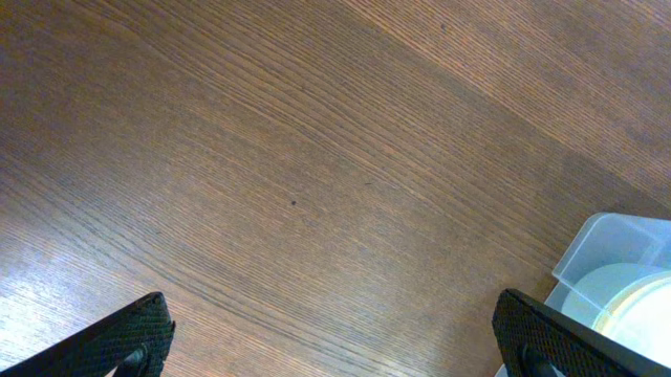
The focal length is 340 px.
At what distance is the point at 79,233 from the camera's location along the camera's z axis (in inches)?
10.96

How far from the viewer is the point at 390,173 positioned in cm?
28.4

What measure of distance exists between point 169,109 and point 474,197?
26.1 cm

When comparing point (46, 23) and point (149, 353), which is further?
point (46, 23)

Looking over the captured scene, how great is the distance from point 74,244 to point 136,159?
0.090 m

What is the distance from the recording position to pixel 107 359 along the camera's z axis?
69mm

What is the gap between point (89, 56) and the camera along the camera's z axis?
25.9cm

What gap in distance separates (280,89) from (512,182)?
21.0cm

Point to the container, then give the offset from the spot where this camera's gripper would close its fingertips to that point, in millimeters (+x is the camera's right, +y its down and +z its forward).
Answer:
(613, 246), offset (249, 18, 207)

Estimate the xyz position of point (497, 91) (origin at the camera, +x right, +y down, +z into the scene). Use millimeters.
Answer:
(133, -81, 279)

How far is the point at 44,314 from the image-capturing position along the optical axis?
287 mm

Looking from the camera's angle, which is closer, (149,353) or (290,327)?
(149,353)

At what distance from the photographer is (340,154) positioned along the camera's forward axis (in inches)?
11.03

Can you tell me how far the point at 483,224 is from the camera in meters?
0.295

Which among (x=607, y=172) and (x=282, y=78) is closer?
(x=282, y=78)

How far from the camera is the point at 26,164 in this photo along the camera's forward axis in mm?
268

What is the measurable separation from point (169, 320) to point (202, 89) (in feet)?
0.702

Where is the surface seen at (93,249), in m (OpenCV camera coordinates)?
(-0.202, 0.051, 0.281)
